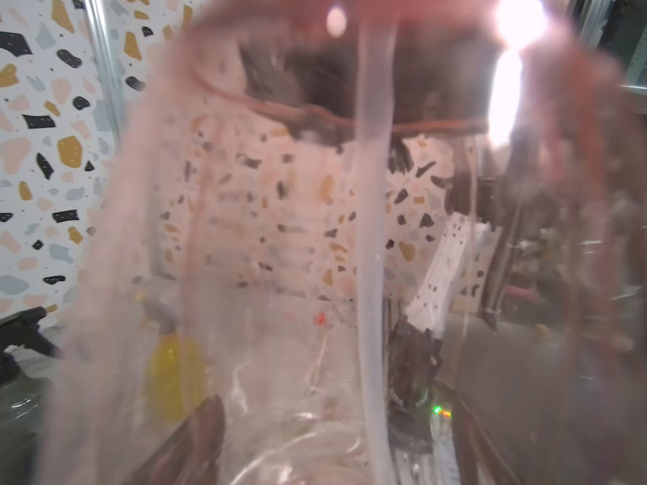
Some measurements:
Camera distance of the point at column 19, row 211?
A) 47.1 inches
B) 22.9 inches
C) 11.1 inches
B
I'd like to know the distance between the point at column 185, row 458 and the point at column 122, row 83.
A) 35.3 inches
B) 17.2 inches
A
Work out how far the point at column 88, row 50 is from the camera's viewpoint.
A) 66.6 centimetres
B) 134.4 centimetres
A
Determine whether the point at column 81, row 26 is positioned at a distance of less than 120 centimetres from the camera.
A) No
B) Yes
B
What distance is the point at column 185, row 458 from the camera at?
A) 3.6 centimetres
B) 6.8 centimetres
B
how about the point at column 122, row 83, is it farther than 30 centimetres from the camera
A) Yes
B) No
A
